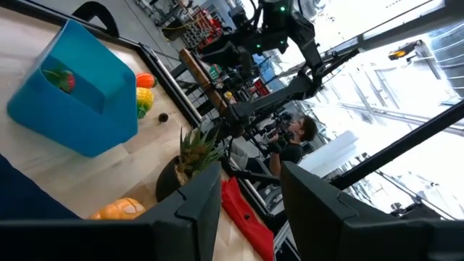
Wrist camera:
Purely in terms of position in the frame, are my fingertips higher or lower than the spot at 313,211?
Higher

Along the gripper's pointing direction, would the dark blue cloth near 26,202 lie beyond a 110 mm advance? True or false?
False

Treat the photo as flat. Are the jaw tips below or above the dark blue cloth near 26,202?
Above

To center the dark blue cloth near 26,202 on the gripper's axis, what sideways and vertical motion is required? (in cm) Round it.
Left by 19 cm, down by 7 cm

